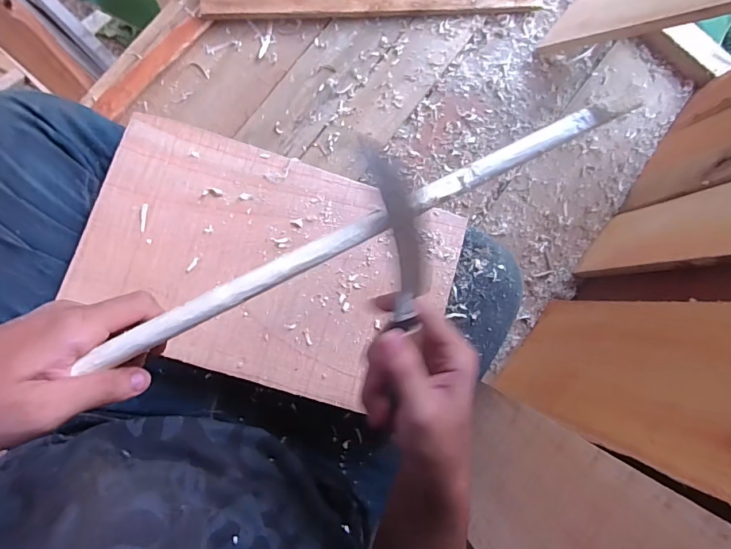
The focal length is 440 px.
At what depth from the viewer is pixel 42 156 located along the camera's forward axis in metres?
0.38

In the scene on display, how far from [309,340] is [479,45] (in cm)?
54.7

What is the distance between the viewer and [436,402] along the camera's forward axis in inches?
10.79

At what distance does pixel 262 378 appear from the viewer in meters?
0.39

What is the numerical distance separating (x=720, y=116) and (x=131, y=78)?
2.596ft

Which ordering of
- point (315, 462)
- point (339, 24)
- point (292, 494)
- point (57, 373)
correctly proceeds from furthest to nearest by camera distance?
1. point (339, 24)
2. point (315, 462)
3. point (292, 494)
4. point (57, 373)

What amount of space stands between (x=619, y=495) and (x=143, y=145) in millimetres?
473

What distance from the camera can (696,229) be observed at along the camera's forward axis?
0.47 meters

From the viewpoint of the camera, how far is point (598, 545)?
30.2 cm

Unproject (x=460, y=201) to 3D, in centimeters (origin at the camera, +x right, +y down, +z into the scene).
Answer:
(14.2, -10.9, 65.3)

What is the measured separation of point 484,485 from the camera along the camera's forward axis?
1.373ft

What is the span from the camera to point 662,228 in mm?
534

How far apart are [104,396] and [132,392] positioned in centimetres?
1.7

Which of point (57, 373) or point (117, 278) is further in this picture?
point (117, 278)

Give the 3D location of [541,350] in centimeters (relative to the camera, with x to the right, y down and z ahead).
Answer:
(23.5, 10.2, 58.5)

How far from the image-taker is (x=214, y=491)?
1.105ft

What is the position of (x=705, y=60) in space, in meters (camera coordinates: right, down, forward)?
(0.525, -0.330, 0.674)

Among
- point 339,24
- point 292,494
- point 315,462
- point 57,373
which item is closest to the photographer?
point 57,373

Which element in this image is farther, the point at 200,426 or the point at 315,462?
the point at 315,462

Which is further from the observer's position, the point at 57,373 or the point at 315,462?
the point at 315,462

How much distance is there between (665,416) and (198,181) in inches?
17.51

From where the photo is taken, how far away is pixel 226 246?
39.5cm

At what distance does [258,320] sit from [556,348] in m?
0.38
